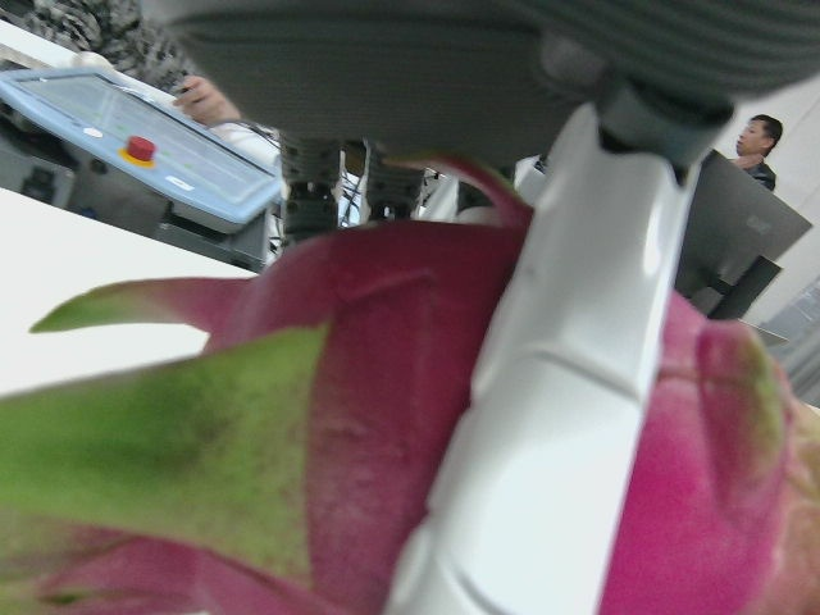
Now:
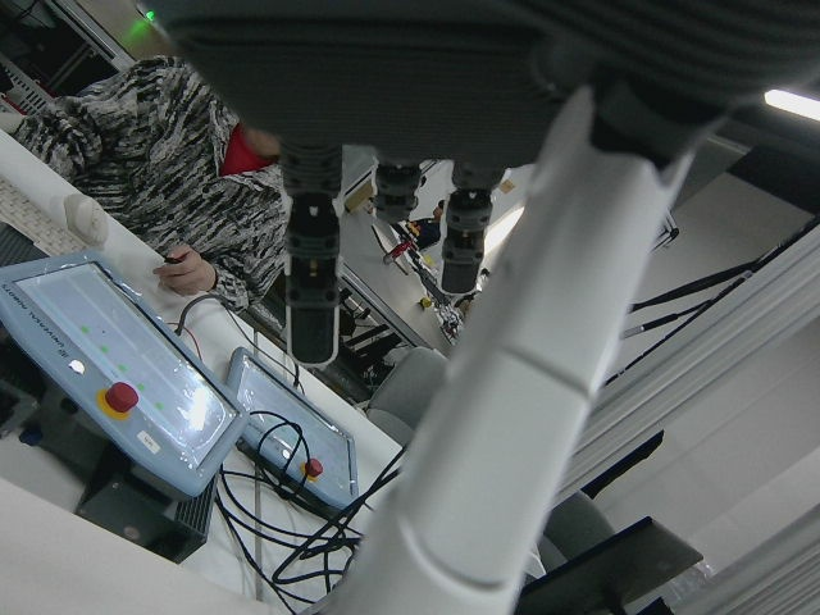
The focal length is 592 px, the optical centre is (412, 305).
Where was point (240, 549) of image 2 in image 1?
hidden
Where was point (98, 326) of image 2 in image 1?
[110, 113]
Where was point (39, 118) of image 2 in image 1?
[34, 16]
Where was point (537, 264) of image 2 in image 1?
moved
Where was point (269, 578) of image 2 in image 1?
hidden
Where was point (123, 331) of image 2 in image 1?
[138, 118]
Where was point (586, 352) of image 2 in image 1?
moved
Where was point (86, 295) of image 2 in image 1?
[93, 94]
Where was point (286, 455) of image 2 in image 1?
hidden
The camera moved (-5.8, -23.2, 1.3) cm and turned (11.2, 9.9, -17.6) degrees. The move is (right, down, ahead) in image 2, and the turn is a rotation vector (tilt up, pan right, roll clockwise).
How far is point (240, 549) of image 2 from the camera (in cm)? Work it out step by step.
Same point in image 1: hidden, so can't triangulate
Estimated depth ≈ 76.0 cm
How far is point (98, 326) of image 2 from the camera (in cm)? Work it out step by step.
Same point in image 1: (110, 113)
Lens distortion: small
With the camera's turn undone = (110, 113) rotated by (-11.2, -9.9, 17.6) degrees = (53, 121)
Shift in y = 121 − 326 = -205 px
Pixels from centre = 121 − 305 = -184 px
Depth = (focal length × move down − pixels from centre × move ahead) ÷ shift = (592 × (-23.2) − (-184) × 1.3) ÷ (-205) = (-13734.4 − (-239.2)) ÷ (-205) = -13495.2 ÷ (-205) = 65.8 cm
